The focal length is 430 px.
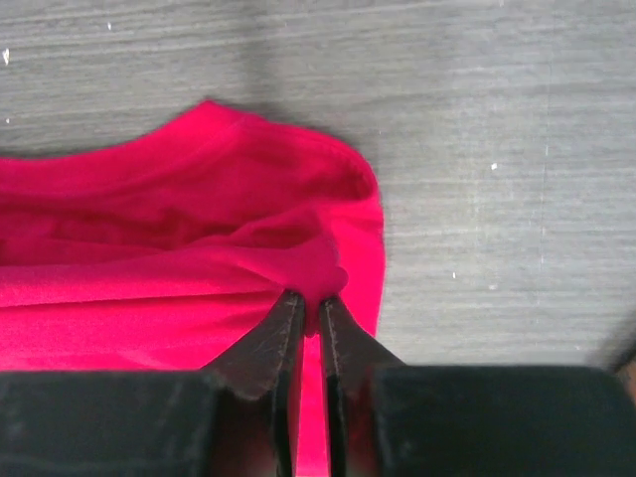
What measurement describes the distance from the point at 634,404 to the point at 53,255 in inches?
9.07

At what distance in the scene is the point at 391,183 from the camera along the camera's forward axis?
19.6 cm

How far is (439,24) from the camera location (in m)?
0.166

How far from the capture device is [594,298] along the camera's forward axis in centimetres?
21.8

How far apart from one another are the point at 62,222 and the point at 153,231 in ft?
0.146

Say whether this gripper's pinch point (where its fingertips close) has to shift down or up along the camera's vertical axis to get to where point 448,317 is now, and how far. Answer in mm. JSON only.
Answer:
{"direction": "down", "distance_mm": 22}

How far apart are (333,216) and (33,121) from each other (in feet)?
0.462

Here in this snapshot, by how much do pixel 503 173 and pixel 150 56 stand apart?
0.522ft

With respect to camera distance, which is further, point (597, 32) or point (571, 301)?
point (571, 301)

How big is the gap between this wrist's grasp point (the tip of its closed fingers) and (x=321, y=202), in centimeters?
5.6

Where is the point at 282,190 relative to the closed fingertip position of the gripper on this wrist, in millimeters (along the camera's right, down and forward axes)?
(-13, -41, 44)

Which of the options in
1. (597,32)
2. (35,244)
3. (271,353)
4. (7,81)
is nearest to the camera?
(271,353)

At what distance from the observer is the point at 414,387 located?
3.5 centimetres

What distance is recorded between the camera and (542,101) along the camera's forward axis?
6.96 inches

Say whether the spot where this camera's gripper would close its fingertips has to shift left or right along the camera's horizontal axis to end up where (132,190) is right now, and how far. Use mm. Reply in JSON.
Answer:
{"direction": "left", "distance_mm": 82}

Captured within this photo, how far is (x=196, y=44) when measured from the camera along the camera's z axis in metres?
0.174

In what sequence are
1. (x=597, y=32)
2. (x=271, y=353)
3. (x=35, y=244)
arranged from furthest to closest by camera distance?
(x=35, y=244), (x=597, y=32), (x=271, y=353)

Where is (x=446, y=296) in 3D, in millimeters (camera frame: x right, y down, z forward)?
(67, 30, 222)

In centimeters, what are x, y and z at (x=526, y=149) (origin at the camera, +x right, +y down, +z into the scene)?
(9.1, -3.9, 18.6)

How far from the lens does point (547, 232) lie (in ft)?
0.666

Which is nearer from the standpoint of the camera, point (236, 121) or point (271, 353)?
point (271, 353)

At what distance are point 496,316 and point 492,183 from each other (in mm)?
76

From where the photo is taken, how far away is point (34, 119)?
19.2cm

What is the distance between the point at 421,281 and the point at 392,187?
5.4 cm

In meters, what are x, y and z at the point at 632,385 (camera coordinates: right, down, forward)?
(0.162, 0.075, 0.217)

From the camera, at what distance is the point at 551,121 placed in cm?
18.0

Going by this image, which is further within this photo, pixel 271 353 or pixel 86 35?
pixel 86 35
